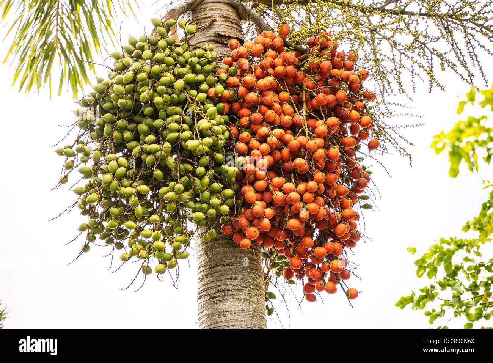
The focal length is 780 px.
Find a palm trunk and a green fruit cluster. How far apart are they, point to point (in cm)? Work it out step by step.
Palm trunk: pixel (229, 284), depth ≈ 205.6 cm
Green fruit cluster: pixel (154, 151), depth ≈ 195.4 cm
Difference across the image ≈ 39.6 cm
Depth difference = 205.6 - 195.4 = 10.2 cm
Total distance = √(difference across the image² + depth difference²) = √(39.6² + 10.2²) = 40.9 cm
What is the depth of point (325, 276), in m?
2.13
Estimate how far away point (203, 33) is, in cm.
231.7
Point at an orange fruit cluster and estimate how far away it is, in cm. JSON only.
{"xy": [300, 154], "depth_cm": 203.8}
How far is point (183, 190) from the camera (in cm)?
198.4
